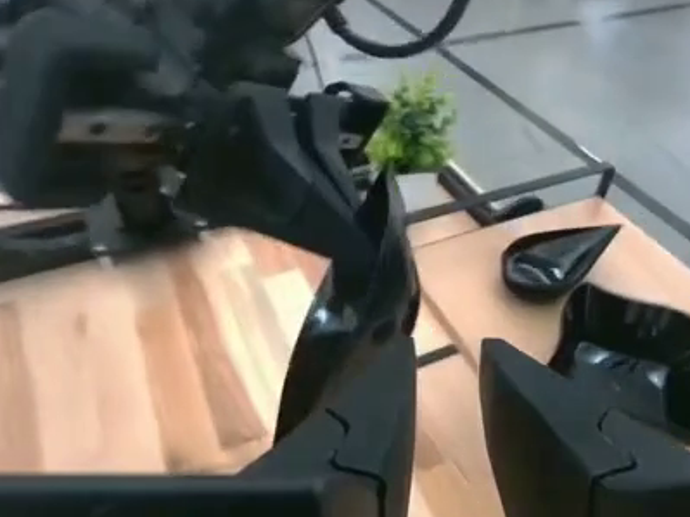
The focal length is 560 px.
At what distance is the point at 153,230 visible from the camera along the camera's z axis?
0.662 m

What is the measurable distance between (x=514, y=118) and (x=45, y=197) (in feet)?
8.980

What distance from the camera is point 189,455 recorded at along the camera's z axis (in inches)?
18.31

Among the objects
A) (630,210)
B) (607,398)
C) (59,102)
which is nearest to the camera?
(59,102)

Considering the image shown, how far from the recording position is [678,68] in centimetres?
314.9

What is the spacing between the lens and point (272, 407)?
19.64 inches

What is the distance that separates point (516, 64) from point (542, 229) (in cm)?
305.0

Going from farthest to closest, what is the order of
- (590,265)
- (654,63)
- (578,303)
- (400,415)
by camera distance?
(654,63) > (590,265) > (578,303) > (400,415)

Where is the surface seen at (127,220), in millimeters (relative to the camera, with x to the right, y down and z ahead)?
(-243, -43, 660)

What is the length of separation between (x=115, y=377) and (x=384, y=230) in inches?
16.09

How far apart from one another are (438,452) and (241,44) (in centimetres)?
35.4

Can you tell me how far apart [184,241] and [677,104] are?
2983 mm

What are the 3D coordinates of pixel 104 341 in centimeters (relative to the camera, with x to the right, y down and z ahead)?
(-22.7, 7.9, 55.8)

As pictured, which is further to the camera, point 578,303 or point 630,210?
point 630,210

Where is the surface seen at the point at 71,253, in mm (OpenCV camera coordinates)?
(-293, -5, 636)

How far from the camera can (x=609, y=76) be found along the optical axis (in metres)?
3.052

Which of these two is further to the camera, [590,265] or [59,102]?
[590,265]

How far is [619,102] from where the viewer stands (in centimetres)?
281.9

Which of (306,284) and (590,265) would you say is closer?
(590,265)

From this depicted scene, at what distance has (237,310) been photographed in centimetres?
58.7

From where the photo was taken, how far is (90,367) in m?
0.535

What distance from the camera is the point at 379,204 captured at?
0.691ft

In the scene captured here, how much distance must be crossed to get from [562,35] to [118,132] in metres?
3.895
